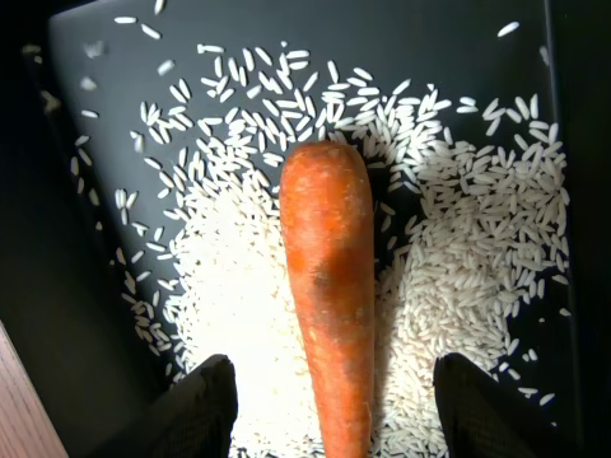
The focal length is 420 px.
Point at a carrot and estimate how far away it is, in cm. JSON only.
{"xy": [326, 214], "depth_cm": 11.8}
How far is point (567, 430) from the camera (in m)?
0.160
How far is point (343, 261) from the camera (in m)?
0.123
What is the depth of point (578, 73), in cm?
11.6
